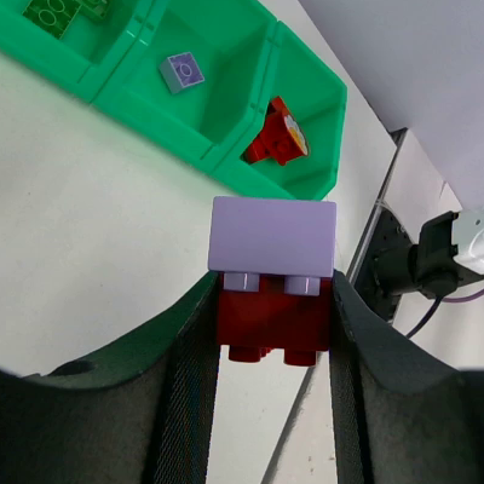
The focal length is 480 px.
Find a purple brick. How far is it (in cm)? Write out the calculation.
Pixel: (260, 236)
Endpoints: (211, 233), (334, 240)
Span in pixels = sqrt((334 - 211)**2 + (240 - 233)**2) = 123 px
Physical span ~ 3.0 cm
Distance from the camera = focal length * physical span / span in pixels = 480 * 3.0 / 123 = 11.7 cm
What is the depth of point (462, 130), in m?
0.775
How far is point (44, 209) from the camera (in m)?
0.361
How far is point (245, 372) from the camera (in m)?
0.462
